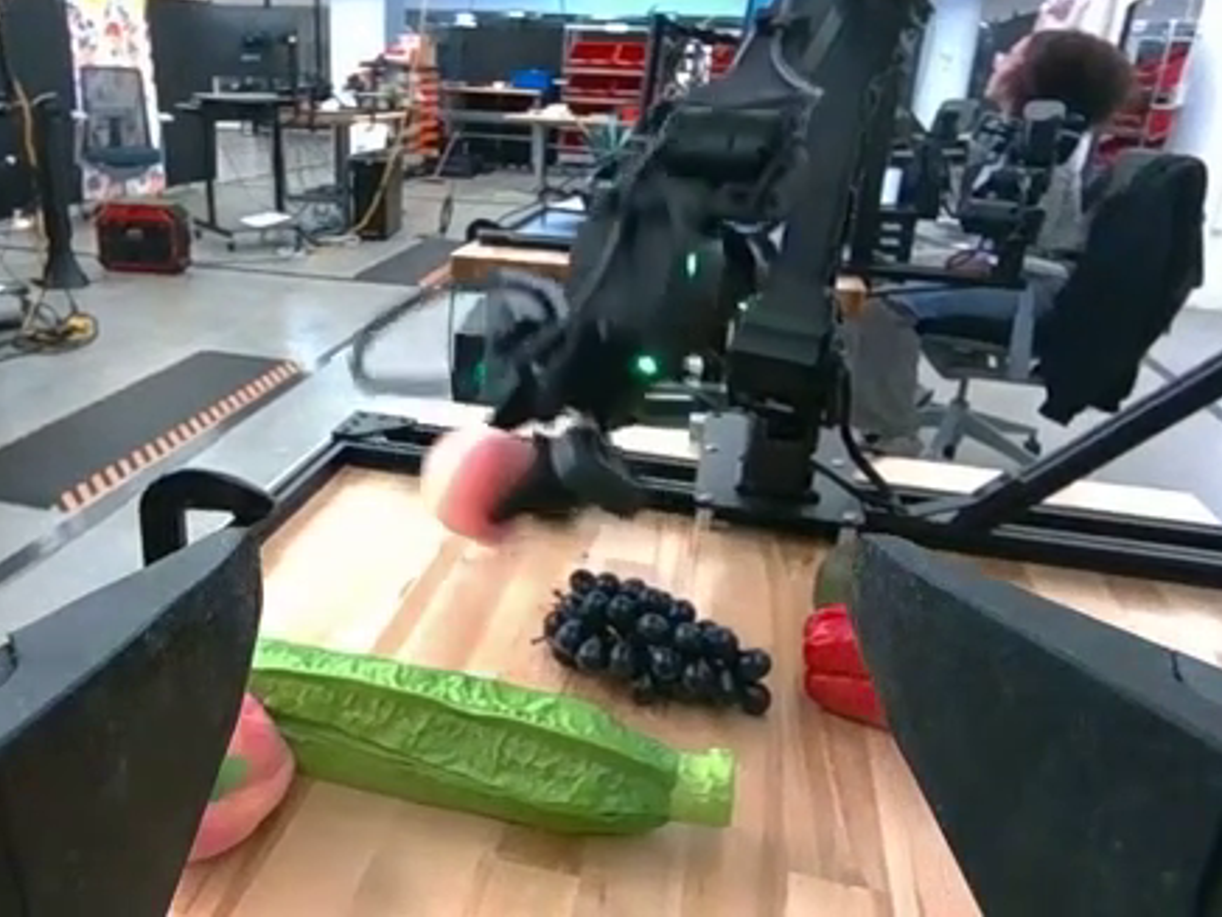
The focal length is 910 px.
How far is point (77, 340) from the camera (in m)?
3.797
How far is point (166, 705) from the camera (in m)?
0.080
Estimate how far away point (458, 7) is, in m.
5.080
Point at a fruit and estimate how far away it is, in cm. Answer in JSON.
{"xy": [410, 733], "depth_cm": 41.7}
